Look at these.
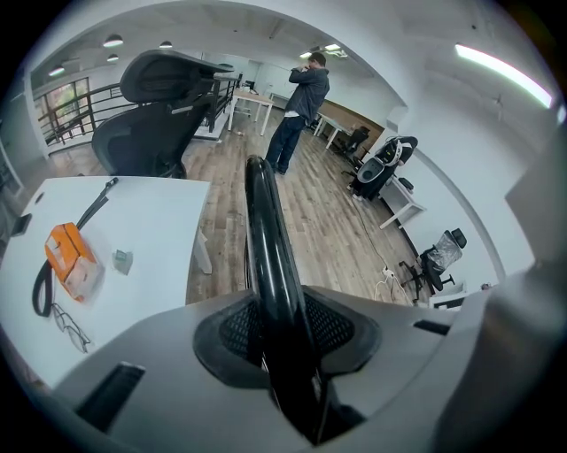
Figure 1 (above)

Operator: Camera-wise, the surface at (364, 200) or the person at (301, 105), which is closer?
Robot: the person at (301, 105)
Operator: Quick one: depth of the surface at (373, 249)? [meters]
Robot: 1.64 meters
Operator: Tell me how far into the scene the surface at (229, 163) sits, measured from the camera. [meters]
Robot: 1.65 meters
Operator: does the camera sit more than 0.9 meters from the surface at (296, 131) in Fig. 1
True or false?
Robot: true
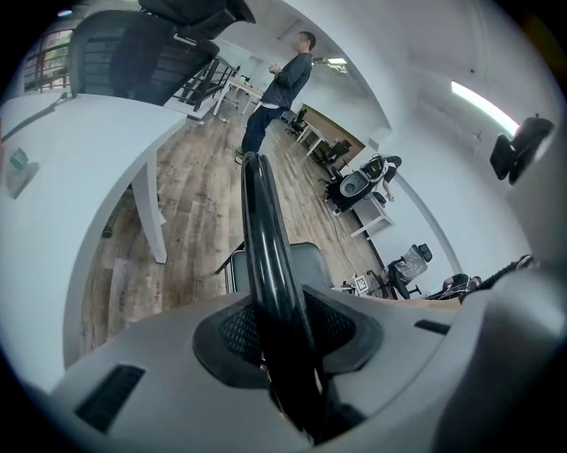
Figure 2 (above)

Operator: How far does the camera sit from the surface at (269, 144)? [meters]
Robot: 2.54 meters
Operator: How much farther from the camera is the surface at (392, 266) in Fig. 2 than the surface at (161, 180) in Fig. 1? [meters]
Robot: 1.34 meters
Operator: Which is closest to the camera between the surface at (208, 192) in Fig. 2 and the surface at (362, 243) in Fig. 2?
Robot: the surface at (208, 192) in Fig. 2
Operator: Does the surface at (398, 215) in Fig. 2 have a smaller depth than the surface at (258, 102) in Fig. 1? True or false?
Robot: false
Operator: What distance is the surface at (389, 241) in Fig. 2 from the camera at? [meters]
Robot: 2.41 meters
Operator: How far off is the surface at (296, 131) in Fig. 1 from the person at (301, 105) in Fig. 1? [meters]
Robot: 0.32 meters
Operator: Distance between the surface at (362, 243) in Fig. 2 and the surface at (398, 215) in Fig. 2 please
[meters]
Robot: 1.00 meters
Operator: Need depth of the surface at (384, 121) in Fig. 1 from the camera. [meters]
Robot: 2.44 meters
